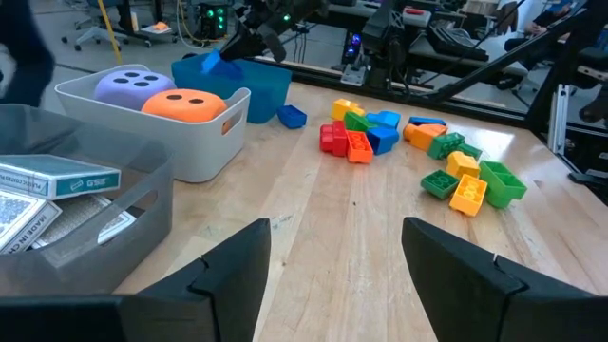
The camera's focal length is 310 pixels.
What's the distance to the surface at (555, 315) from the camera position (m)? Return JSON.
=> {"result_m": 0.048}
Looking at this photo, what's the depth of the surface at (130, 30) (m)? Return JSON.
=> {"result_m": 3.101}
Is the surface at (313, 179) nearer the camera than the surface at (522, 162), or is it the reverse? Return JSON.
=> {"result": "surface at (313, 179)"}
How much distance separates the camera from the surface at (284, 231) (m)? Return JSON.
=> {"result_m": 0.323}
How far into the scene is the surface at (562, 136), counting from the camera (m)? Return JSON.
=> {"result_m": 0.600}
Could you tell me how far apart the surface at (522, 162) and the surface at (311, 321) really are (m)? Return JSON.
=> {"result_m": 0.495}
depth of the surface at (311, 321)
In m, please. Return JSON.
=> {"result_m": 0.245}
The surface at (313, 179) is how far from the surface at (130, 30) (m)? Return JSON.
=> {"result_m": 3.554}
